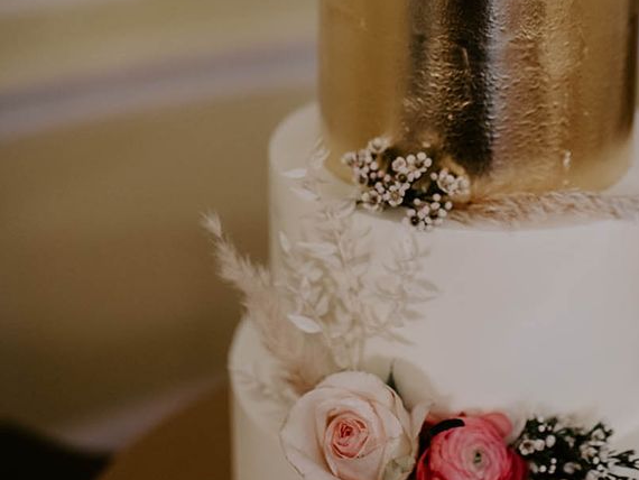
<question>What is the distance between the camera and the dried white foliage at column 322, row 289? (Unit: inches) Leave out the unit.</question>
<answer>30.7</answer>
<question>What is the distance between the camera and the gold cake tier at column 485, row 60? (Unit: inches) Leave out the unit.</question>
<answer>28.7</answer>
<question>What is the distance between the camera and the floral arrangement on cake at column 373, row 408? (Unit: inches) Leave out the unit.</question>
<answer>28.8</answer>
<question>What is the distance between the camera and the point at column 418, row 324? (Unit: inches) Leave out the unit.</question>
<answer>29.7</answer>
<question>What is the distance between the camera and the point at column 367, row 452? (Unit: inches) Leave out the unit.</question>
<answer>28.6</answer>
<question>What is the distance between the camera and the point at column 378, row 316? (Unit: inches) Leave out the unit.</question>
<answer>29.9</answer>
